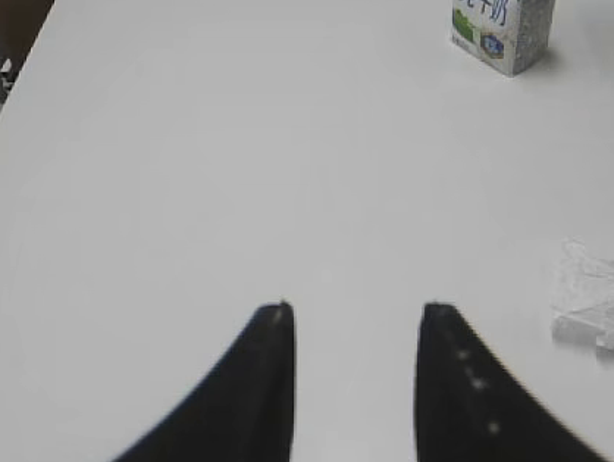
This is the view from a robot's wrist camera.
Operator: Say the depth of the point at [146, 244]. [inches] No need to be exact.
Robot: 18 inches
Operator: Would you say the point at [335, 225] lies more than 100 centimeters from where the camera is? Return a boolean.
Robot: false
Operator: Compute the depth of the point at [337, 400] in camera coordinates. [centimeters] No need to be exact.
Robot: 38 centimeters
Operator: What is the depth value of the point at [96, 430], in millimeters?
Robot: 385 millimeters
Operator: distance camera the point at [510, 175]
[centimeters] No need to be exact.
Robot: 45 centimeters
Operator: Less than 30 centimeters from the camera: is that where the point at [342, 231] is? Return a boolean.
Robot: false
